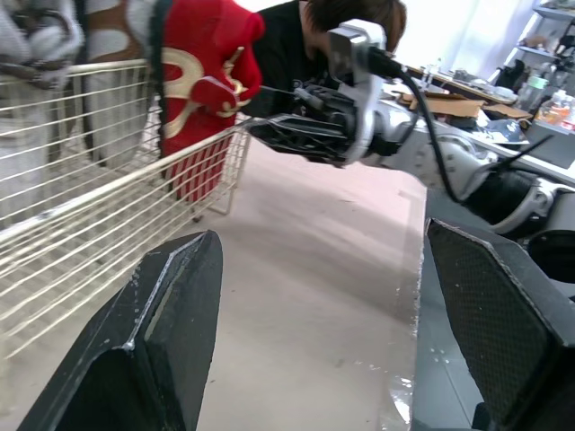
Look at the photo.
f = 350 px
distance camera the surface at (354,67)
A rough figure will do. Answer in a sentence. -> The estimated depth of the surface at (354,67) from the camera is 11 inches.
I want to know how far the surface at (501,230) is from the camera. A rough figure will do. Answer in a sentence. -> Along the camera's viewing axis, the surface at (501,230) is 13 inches out.
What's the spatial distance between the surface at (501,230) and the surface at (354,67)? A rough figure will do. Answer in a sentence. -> The 3D distance between the surface at (501,230) and the surface at (354,67) comes to 8 inches.
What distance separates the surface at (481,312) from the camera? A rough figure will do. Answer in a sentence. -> The distance between the camera and the surface at (481,312) comes out to 3 inches.
